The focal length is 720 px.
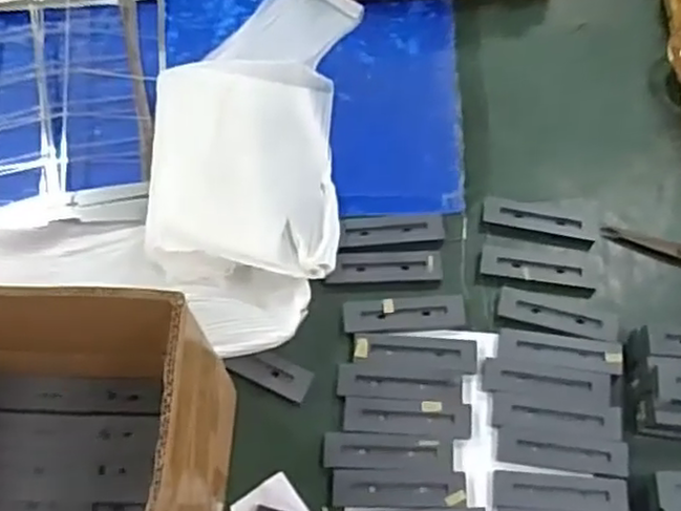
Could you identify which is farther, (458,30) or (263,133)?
(458,30)

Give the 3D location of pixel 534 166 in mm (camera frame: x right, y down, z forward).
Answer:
(197, -88, 725)

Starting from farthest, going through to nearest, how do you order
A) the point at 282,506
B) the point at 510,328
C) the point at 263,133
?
the point at 263,133 > the point at 510,328 > the point at 282,506

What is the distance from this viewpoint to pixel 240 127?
0.71 m

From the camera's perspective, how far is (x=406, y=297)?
65.7 centimetres

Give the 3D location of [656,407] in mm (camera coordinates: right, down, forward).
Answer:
(264, 127, 579)

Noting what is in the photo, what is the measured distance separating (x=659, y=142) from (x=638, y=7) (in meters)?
0.19

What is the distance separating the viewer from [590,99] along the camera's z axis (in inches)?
30.18

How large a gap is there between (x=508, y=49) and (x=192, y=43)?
34.3cm

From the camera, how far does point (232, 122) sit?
710mm

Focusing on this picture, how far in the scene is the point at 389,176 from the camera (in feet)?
2.35

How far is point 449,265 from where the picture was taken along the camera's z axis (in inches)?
26.48

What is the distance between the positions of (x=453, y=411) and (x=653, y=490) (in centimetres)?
17.2

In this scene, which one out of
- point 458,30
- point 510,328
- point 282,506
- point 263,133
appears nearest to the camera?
point 282,506

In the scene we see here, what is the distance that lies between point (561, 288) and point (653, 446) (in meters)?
0.16

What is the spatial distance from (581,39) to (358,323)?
1.401 feet

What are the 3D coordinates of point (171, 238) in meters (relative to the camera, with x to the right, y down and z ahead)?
(-0.143, -0.013, 0.622)

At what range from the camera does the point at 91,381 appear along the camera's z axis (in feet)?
1.93

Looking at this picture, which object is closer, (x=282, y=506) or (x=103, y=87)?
(x=282, y=506)

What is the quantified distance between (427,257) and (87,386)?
0.32 metres

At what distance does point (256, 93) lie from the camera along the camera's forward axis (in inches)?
28.94

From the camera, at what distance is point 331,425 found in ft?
1.98
